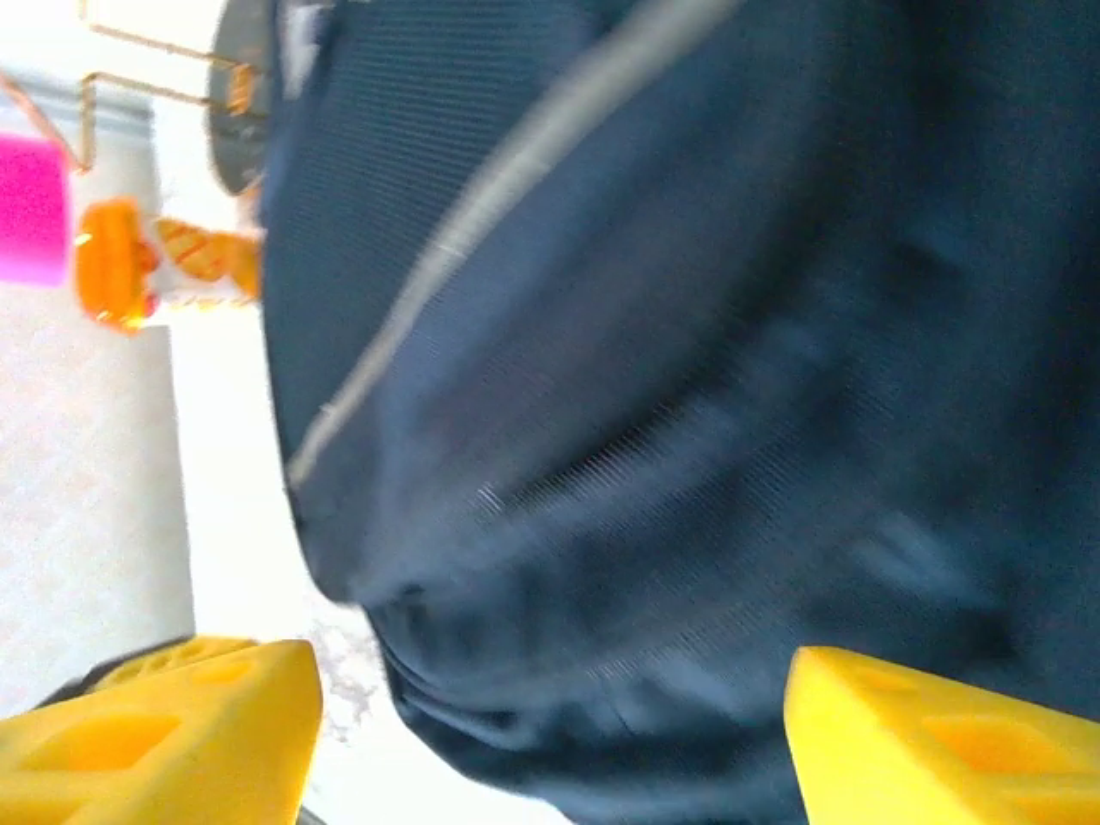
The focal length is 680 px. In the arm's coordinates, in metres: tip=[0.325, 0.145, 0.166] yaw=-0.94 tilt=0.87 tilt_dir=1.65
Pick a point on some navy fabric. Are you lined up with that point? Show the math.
Navy fabric: pixel (750, 399)
Where the gripper would land if it went straight down: (741, 606)
Error right in the image ≈ 0.004 m
Error up in the image ≈ 0.039 m
Image right, in the arm's axes = (cos(yaw), sin(yaw)) = (cos(-0.94), sin(-0.94)) = (0.590, -0.808)
Image up, in the arm's axes = (-sin(yaw), cos(yaw)) = (0.808, 0.590)
Move = error right × image right + error up × image up = 0.004 × (0.590, -0.808) + 0.039 × (0.808, 0.590) = (0.034, 0.020) m
New position = tip + move = (0.325, 0.145) + (0.034, 0.020) = (0.359, 0.165) m
Length of the move = √(0.034² + 0.020²) = 0.039 m
Lined up (within 0.02 m)? 0.039 ≥ 0.02, so no
